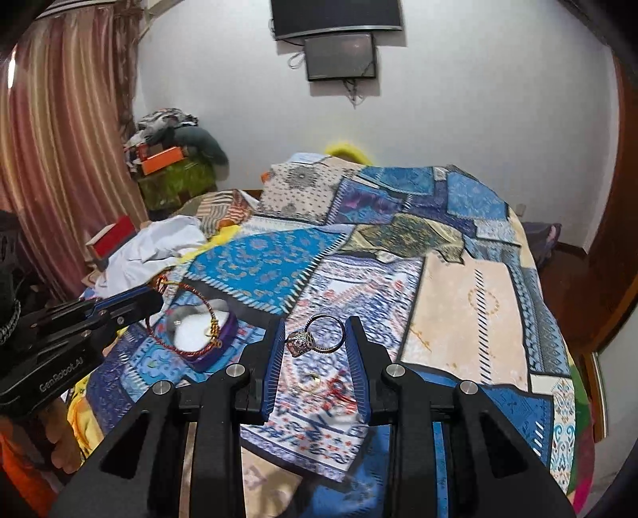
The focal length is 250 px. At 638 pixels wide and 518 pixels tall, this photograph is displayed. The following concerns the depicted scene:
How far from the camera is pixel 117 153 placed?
1253 mm

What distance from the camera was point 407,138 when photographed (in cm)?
123.4

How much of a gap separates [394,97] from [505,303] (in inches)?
51.43

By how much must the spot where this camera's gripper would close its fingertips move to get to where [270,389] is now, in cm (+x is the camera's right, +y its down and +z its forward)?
(-1.5, 0.7, -5.4)

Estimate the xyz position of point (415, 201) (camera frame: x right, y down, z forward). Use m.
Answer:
(0.304, -0.180, 0.658)

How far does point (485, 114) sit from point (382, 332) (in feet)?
4.869

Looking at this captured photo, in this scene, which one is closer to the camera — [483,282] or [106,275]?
[483,282]

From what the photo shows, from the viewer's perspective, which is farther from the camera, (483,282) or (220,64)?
(220,64)

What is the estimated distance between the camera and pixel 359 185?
69.5 cm

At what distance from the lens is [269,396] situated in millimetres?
73

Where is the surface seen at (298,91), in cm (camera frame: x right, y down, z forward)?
(-7.3, -104.8, 122.9)

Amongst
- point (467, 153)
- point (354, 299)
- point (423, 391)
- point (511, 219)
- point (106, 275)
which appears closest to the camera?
point (423, 391)

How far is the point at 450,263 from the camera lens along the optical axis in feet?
1.164

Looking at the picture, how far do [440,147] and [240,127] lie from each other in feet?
4.310

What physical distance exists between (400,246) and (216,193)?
0.981m

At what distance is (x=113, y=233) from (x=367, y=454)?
1.335 metres

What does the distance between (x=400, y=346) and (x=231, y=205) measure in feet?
3.369

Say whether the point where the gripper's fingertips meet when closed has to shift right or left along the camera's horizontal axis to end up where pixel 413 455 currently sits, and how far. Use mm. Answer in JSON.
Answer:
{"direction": "right", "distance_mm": 24}

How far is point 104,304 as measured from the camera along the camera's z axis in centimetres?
11.6

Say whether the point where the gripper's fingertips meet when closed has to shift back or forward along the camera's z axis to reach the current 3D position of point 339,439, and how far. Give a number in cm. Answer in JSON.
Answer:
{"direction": "forward", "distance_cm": 2.6}

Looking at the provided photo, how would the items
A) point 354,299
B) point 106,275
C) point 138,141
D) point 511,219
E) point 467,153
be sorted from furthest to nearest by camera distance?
1. point 138,141
2. point 467,153
3. point 106,275
4. point 511,219
5. point 354,299

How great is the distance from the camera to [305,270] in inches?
15.36

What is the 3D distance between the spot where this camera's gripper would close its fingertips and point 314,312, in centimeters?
20.7

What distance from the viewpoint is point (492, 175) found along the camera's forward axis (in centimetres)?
115.7

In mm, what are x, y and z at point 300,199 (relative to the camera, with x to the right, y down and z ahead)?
(-29, -178, 663)

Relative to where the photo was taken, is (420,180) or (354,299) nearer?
(354,299)

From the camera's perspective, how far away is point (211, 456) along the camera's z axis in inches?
1.65
